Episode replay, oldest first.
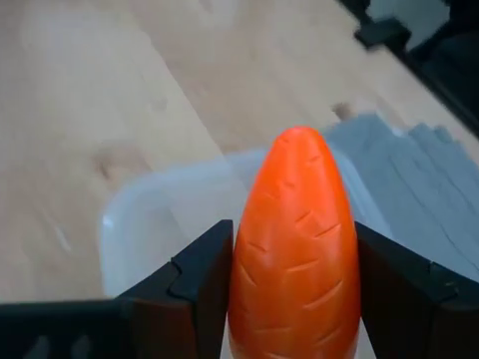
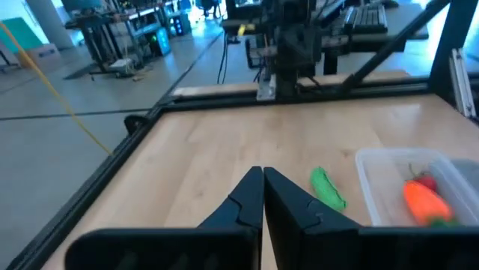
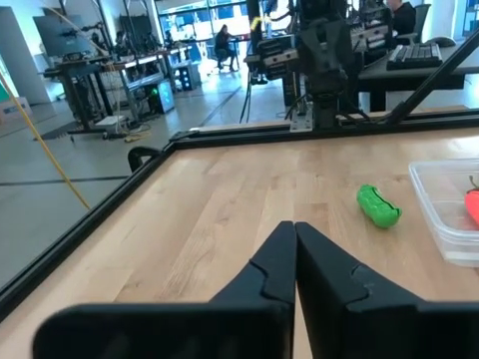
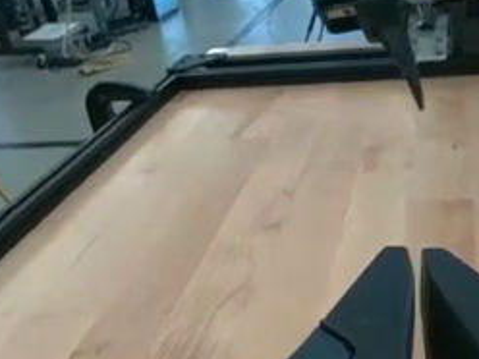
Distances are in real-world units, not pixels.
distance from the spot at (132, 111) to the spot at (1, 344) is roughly 360 millimetres
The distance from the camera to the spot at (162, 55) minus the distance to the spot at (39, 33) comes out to -725 millimetres.
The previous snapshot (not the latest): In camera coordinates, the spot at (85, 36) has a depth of 4065 millimetres.
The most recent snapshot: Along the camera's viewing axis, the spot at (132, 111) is 724 millimetres out.
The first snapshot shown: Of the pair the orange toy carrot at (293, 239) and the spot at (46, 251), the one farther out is the spot at (46, 251).
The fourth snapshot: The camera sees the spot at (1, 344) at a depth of 411 millimetres.
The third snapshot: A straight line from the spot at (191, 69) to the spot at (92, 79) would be 1378 millimetres long.
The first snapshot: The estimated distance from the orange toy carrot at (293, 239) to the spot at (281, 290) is 13 millimetres.
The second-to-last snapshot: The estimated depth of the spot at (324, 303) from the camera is 70 millimetres.
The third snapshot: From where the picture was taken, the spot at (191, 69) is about 5027 millimetres away.
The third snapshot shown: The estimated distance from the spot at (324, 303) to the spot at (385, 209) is 347 millimetres.
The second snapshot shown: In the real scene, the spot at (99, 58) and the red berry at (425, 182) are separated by 4752 millimetres, point to point.
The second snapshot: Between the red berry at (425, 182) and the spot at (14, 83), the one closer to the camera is the red berry at (425, 182).
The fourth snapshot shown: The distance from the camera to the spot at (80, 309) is 427 millimetres.
